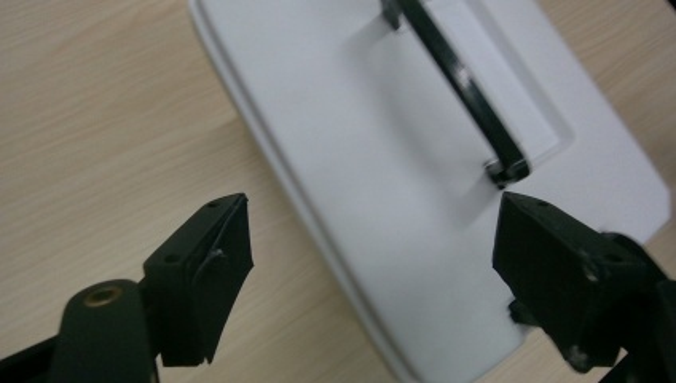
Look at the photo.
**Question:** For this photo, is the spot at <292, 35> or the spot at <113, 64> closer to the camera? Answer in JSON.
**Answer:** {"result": "spot at <292, 35>"}

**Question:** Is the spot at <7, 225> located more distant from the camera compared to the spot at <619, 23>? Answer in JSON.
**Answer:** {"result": false}

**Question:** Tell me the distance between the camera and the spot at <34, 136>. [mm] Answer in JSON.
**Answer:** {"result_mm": 266}

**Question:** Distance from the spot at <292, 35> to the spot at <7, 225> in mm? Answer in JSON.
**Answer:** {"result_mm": 254}

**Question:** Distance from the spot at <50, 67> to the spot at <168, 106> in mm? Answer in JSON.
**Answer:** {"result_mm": 96}

